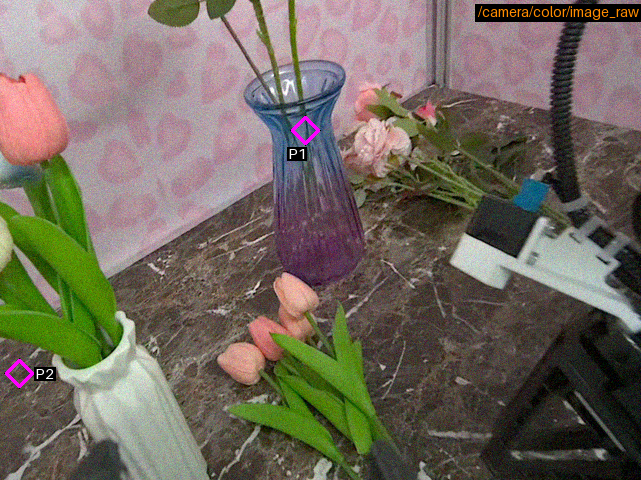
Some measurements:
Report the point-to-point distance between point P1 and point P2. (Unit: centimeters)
~42.4 cm

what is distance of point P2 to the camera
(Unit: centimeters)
~48.8 cm

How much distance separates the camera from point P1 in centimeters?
~43.5 cm

